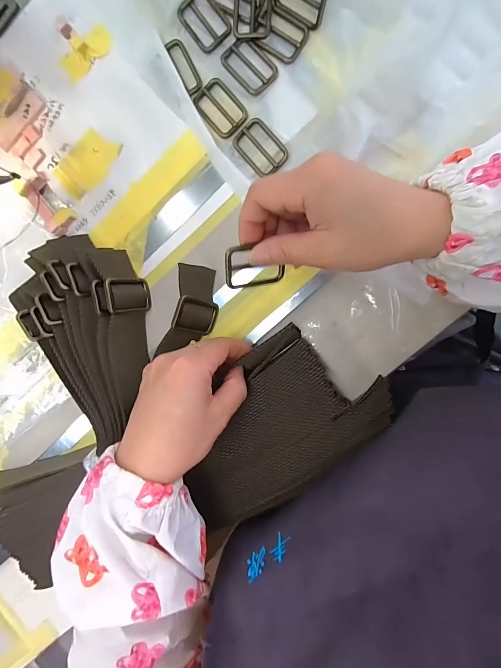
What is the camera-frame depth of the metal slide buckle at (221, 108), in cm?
26.7
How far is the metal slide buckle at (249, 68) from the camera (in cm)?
26.1
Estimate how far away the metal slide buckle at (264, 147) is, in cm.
26.6
